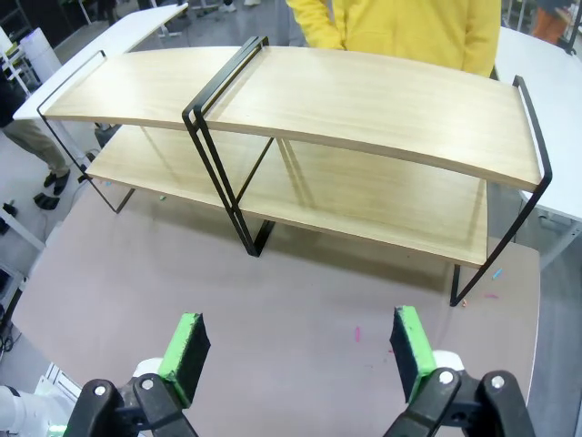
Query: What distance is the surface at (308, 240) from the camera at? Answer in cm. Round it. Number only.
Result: 66
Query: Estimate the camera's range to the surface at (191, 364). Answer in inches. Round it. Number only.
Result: 4
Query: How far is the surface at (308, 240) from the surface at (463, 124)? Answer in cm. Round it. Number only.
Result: 40
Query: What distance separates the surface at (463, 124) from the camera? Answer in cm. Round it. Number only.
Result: 32
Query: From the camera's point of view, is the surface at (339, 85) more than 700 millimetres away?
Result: no
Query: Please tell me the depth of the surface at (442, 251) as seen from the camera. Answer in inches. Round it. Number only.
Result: 17
